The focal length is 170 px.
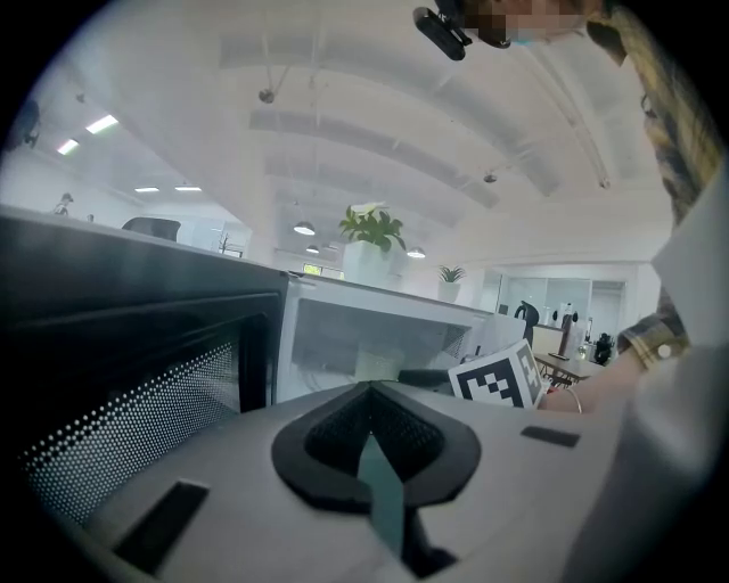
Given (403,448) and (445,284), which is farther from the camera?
(445,284)

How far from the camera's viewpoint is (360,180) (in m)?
3.39

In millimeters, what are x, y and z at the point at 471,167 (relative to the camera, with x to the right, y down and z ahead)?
(1890, -2281, 2418)

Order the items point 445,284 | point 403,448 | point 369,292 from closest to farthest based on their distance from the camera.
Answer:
point 403,448 < point 369,292 < point 445,284

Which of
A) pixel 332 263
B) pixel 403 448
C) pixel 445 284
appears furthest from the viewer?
pixel 332 263

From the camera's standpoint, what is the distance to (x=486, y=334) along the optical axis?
0.876 ft

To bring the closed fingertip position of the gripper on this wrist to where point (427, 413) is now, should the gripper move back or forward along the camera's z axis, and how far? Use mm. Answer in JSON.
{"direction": "back", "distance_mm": 48}

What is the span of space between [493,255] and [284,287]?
450.3 cm

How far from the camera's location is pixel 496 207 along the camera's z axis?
3.02 m

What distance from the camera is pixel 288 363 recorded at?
20.3 centimetres

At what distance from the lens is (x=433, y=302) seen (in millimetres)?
242

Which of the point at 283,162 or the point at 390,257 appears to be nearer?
the point at 390,257

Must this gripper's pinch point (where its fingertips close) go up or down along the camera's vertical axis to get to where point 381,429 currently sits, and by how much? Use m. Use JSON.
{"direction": "down", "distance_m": 0.028}

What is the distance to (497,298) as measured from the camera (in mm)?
3760

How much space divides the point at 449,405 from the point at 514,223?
4.63 meters

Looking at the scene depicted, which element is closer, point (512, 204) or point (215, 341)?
point (215, 341)

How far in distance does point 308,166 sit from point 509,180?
397.3cm

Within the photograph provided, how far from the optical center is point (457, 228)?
13.582ft

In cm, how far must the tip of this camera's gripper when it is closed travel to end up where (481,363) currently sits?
10.5

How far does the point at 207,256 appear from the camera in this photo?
0.213 ft

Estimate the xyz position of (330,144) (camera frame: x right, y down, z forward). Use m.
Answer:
(-0.652, -2.742, 2.525)

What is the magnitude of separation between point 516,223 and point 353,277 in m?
4.51

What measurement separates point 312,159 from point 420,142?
210.4 cm

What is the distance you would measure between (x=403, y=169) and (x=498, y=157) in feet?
5.68

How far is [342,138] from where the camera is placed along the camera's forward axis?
2.42m

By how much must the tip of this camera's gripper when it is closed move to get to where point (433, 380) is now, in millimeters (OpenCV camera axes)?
(86, 69, 107)

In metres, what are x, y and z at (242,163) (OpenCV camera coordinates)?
(-2.432, -2.552, 2.437)
